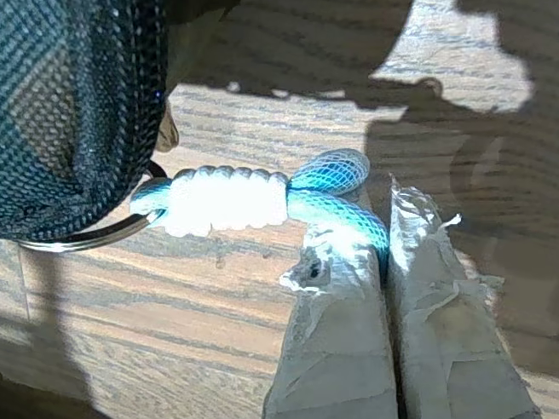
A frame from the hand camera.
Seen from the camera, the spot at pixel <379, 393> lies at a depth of 7 cm.
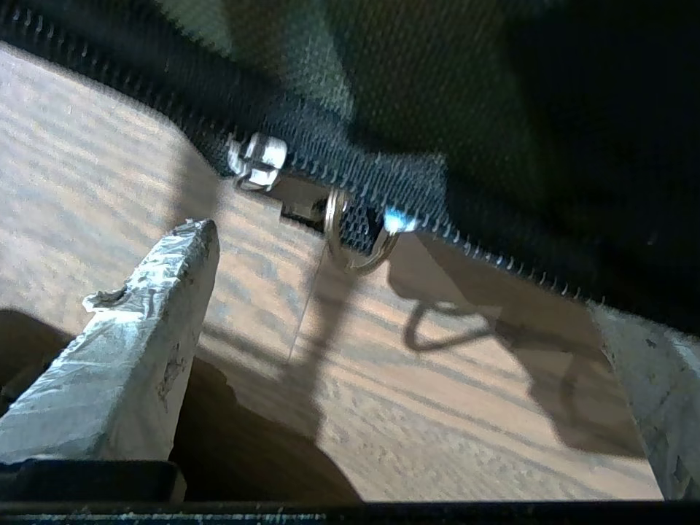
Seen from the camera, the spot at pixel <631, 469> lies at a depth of 26 cm.
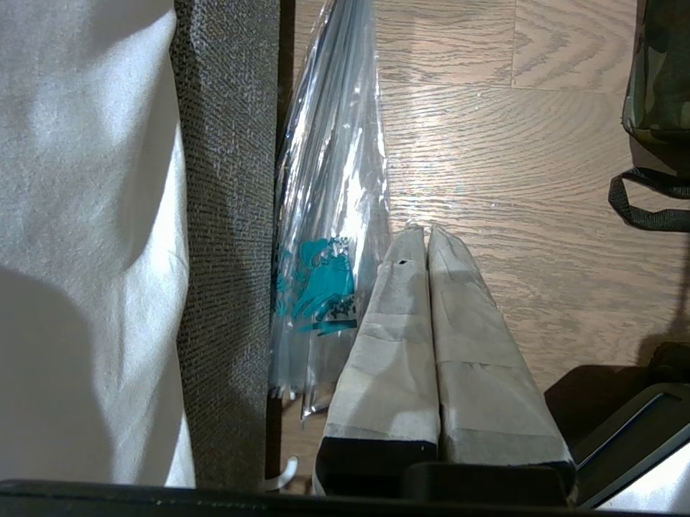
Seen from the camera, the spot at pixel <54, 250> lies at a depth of 18 cm.
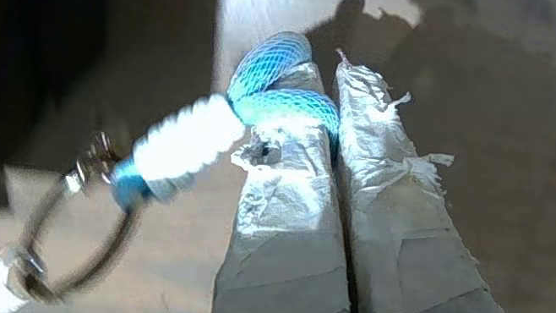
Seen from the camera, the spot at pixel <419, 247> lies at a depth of 8 cm.
